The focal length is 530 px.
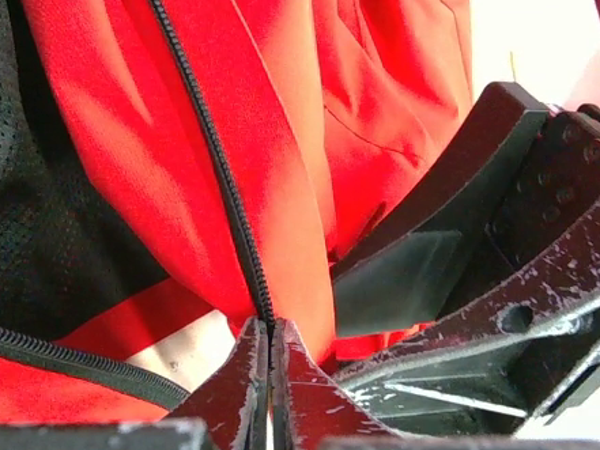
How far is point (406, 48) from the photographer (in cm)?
30.3

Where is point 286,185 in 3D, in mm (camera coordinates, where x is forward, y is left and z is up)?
(141, 4, 10)

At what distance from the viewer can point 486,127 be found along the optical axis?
176 millimetres

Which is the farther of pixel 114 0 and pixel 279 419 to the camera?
pixel 114 0

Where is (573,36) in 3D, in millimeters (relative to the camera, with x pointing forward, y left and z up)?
(472, -230, 159)

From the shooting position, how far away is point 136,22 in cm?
13.4

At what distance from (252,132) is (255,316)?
0.047 m

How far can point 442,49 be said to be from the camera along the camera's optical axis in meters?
0.318

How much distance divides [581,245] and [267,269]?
8.1 cm

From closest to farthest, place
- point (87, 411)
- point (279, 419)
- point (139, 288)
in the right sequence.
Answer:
point (279, 419) < point (87, 411) < point (139, 288)

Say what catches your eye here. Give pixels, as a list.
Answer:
- red panel [276, 60]

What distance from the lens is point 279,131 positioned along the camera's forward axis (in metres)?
0.139

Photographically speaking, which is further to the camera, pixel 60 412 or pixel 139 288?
pixel 139 288

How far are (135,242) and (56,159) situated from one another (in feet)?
0.160

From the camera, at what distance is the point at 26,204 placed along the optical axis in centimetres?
15.5

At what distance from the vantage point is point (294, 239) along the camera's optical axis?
5.62 inches

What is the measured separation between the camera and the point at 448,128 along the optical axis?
0.314 meters

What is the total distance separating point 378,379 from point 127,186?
9.2 cm
